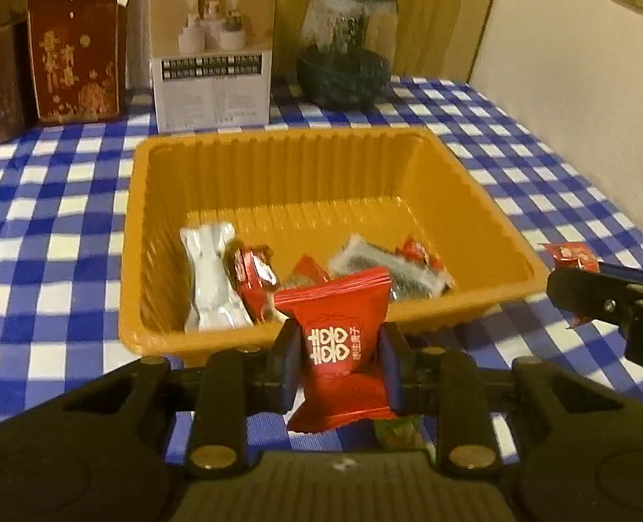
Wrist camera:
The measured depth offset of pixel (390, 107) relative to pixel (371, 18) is five inches.
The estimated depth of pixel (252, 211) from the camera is fifteen inches.
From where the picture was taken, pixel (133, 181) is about twelve inches away.
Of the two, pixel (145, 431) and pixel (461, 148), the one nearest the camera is pixel (145, 431).
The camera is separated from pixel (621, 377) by twelve inches.
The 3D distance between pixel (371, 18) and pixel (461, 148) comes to eight inches.
